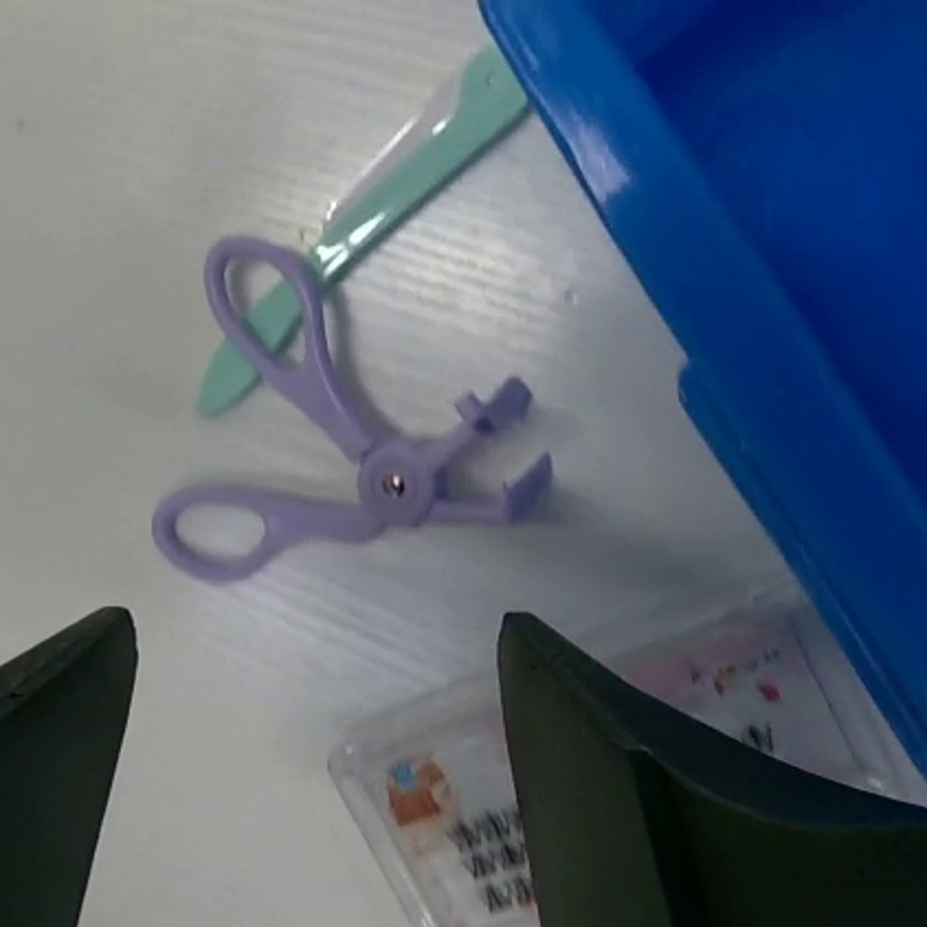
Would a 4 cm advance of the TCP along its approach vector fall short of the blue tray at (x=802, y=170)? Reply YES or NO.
YES
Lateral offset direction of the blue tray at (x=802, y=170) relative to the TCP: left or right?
Right
